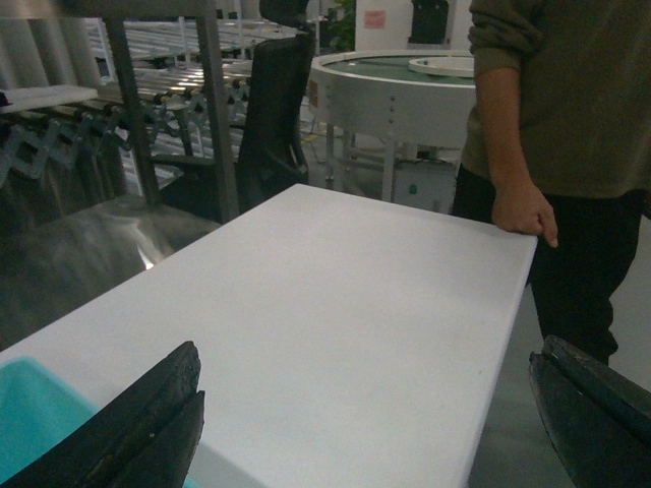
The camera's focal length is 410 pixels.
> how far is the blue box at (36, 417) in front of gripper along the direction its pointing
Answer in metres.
Roughly 0.137 metres.
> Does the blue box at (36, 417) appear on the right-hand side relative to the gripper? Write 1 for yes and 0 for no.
0
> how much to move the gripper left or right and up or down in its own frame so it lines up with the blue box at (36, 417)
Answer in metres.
Left: 0.240 metres and down: 0.202 metres.
